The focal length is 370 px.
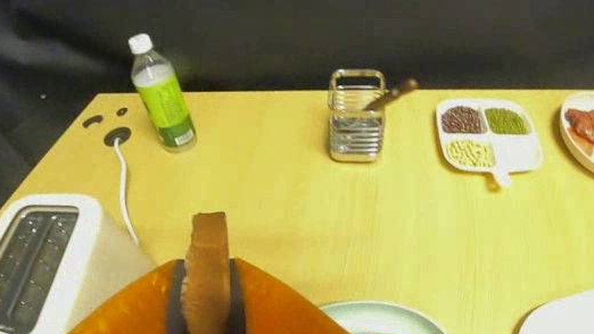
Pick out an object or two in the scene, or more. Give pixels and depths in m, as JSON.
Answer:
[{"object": "divided dish", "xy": [488, 133], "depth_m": 0.520}, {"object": "metal utensil holder", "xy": [356, 116], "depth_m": 0.489}, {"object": "bottle", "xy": [162, 95], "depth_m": 0.505}, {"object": "wooden table", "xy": [293, 190], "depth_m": 0.515}, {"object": "white toaster", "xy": [35, 276], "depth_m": 0.238}]

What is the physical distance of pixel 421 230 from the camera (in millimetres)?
442

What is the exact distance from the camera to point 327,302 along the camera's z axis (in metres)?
0.384

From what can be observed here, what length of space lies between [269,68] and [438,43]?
332mm

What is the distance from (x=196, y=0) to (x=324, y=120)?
0.337m

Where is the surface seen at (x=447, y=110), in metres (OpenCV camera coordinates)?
(0.253, -0.095, 0.577)

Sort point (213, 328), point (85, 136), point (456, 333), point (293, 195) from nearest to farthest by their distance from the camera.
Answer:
point (213, 328) → point (456, 333) → point (293, 195) → point (85, 136)

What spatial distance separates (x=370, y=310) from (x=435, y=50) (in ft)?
1.725

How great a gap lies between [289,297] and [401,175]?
42.3cm

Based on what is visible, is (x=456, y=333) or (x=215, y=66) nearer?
(x=456, y=333)

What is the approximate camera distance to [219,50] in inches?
26.32

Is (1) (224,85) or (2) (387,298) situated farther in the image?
(1) (224,85)

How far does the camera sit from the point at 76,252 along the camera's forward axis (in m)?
0.252

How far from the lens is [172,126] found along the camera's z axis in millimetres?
551

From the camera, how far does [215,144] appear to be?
60.5 centimetres

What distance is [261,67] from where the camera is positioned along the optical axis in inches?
27.34

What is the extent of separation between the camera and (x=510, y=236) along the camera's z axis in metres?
0.410

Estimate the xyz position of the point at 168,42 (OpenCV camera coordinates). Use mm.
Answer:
(-245, -279, 660)
